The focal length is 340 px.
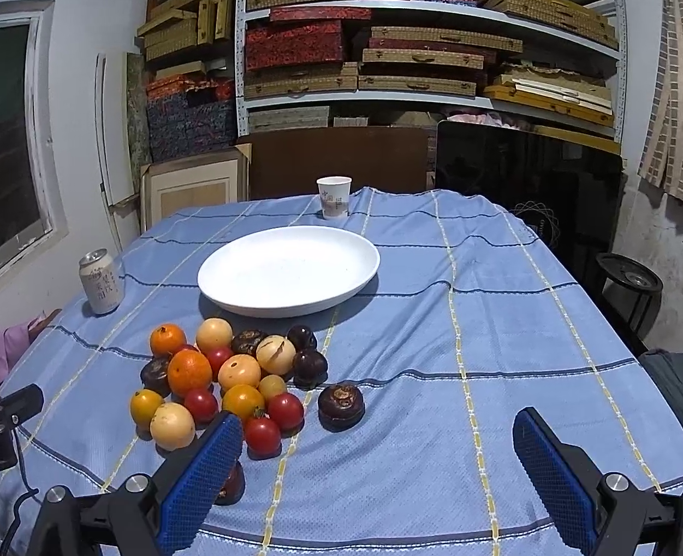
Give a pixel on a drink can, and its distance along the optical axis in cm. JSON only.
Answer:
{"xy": [100, 280], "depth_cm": 41.9}

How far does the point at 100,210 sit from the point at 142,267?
118.1 cm

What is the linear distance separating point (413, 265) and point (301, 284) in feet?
0.577

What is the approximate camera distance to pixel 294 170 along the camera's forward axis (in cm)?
151.9

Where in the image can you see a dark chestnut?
[233, 484]

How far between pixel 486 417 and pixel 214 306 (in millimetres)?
364

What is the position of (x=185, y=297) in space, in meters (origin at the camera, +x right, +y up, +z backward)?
(-0.235, -0.023, -0.468)

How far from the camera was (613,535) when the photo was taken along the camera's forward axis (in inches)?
1.34

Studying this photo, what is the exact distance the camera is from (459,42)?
123.4cm

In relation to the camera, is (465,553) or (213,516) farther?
(213,516)

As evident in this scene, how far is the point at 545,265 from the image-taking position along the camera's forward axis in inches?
18.78

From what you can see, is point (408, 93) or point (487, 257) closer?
point (487, 257)

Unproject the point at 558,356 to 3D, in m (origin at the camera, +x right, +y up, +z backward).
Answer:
(0.238, -0.082, -0.308)

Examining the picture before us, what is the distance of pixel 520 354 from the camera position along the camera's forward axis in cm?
32.0

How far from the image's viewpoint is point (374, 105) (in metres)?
1.461

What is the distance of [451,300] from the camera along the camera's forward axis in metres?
0.420

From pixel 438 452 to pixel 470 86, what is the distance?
1545 mm

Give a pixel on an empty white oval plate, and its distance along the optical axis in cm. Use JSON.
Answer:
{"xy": [291, 270], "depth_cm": 50.0}

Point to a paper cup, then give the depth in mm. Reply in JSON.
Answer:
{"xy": [333, 197], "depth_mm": 688}

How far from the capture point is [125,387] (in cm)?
30.5

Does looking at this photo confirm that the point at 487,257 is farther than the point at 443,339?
Yes
